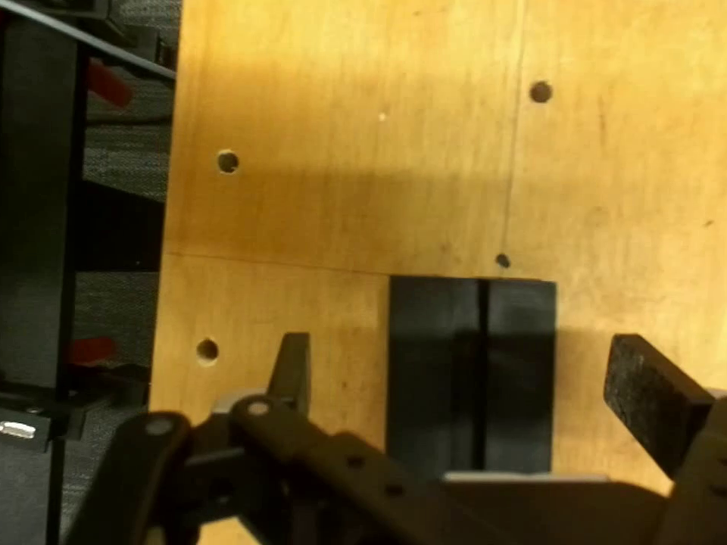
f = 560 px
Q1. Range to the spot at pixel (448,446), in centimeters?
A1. 21.5 cm.

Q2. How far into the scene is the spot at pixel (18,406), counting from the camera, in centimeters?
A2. 29.8 cm.

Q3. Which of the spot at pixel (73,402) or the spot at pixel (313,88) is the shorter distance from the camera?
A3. The spot at pixel (313,88).

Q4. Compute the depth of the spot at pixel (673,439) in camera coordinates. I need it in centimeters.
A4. 12.9 cm.

